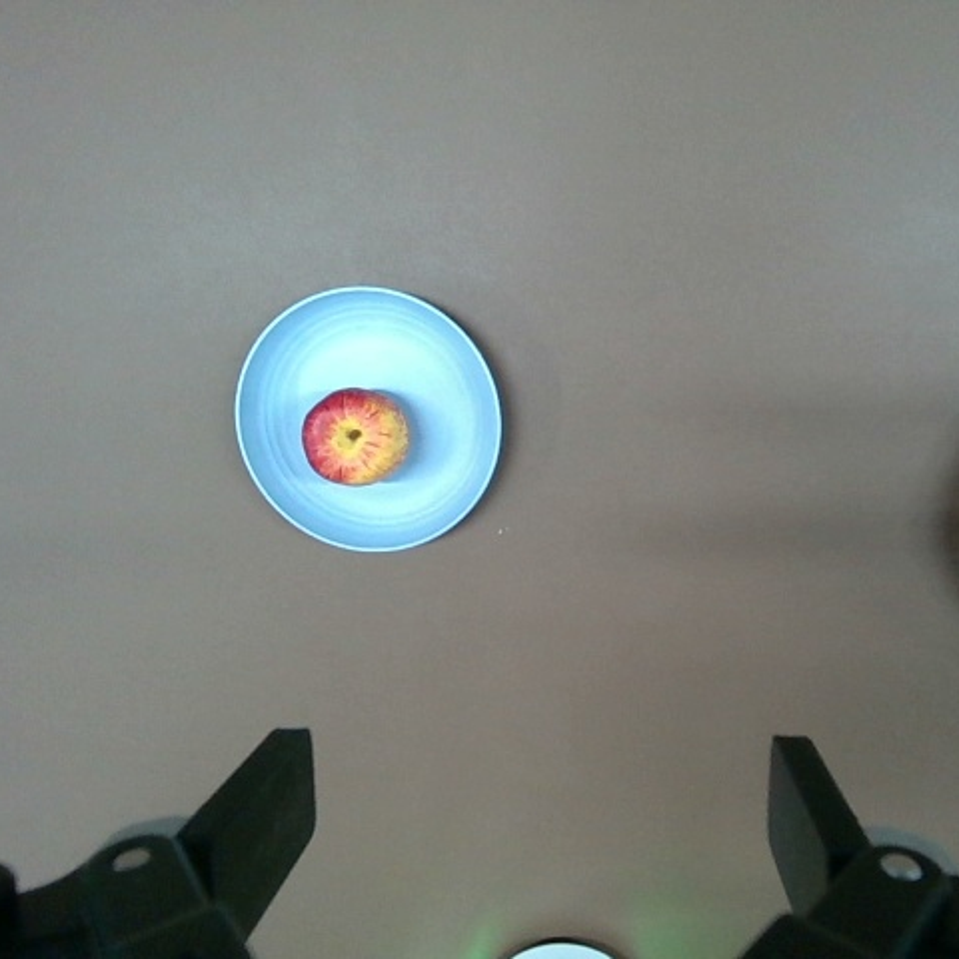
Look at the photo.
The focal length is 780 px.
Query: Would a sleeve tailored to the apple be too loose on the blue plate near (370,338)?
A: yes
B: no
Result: B
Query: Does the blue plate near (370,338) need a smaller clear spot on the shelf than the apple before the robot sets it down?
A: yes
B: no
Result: B
